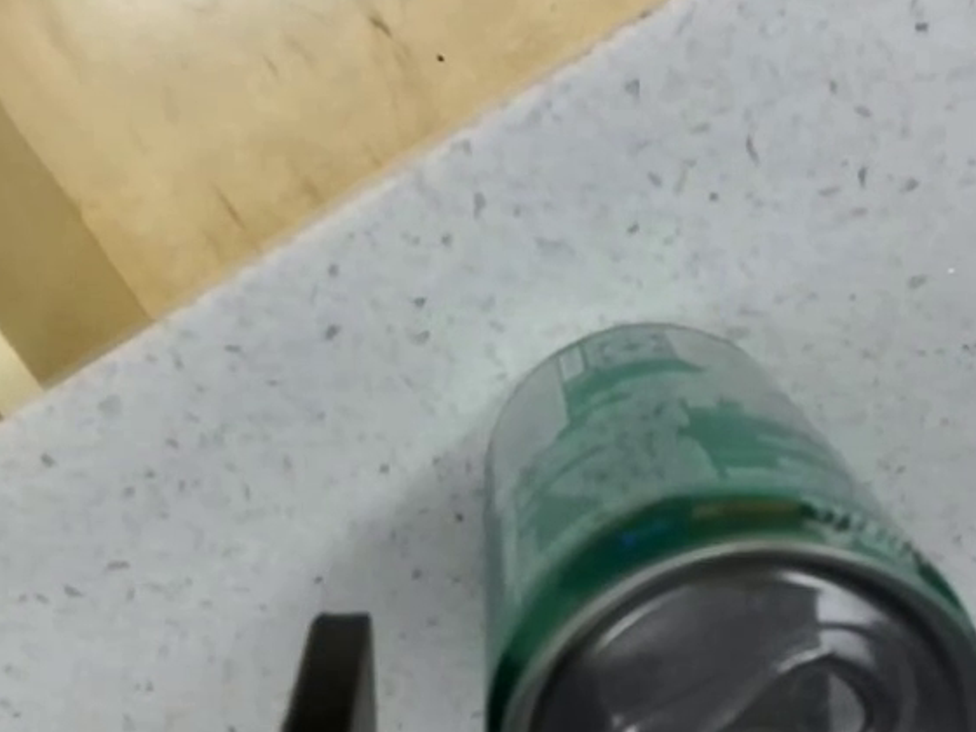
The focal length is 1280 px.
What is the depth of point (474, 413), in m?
0.23
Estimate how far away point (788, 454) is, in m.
0.15
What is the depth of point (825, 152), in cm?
21.2
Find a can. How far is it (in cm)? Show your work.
Pixel: (748, 725)
Opposite edges: (487, 630), (972, 626)
Apparent size = sqrt((972 - 487)**2 + (630 - 626)**2) = 485 px
True size ~ 5.2 cm
Depth = focal length * true size / apparent size = 1280 * 5.2 / 485 = 13.7 cm
